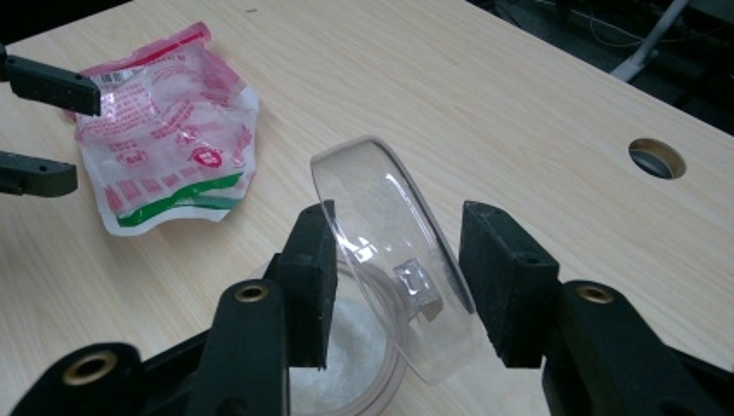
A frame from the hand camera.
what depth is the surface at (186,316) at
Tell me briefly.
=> About 24.9 centimeters.
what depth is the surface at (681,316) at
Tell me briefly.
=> About 26.1 centimeters.
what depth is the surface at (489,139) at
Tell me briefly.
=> About 34.6 centimeters.
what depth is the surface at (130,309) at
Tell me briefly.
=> About 25.0 centimeters.
